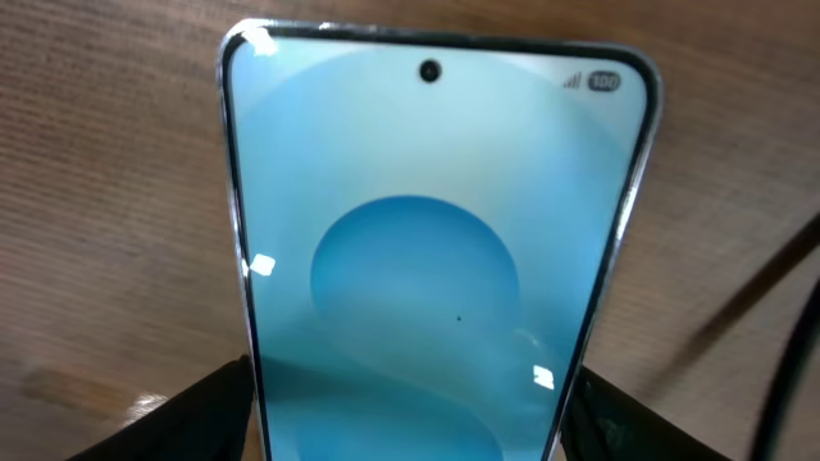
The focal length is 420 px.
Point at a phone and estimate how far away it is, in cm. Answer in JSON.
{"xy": [437, 151], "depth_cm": 6.4}
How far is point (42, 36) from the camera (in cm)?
7.7
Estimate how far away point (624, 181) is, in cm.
6.5
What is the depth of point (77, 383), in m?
0.112
